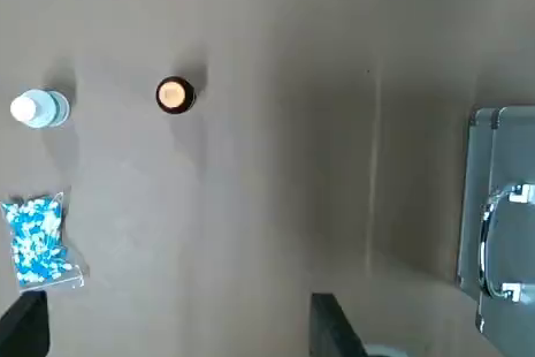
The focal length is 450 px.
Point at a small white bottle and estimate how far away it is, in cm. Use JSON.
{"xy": [40, 108], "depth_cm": 52.2}
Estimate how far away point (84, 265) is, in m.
0.621
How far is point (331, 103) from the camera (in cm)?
59.3
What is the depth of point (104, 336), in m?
0.631
